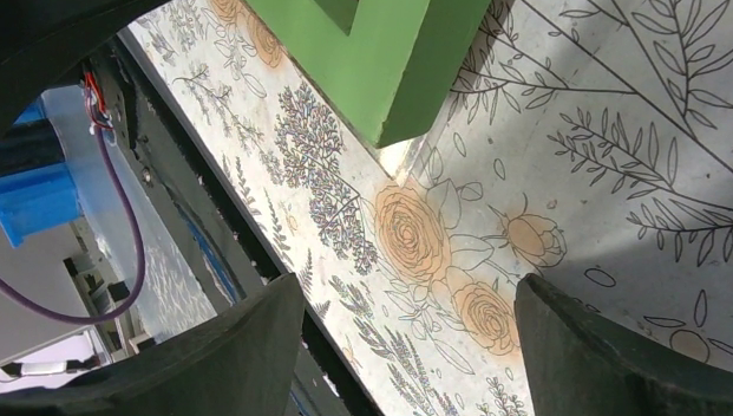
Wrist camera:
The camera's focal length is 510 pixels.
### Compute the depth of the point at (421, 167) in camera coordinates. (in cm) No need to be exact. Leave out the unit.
17

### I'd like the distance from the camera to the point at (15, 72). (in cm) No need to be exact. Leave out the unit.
17

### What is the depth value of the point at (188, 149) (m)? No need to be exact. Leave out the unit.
0.35

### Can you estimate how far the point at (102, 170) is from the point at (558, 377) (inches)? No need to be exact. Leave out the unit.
25

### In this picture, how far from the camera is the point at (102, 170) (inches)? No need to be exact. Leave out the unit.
25

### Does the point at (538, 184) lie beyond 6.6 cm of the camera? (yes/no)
yes

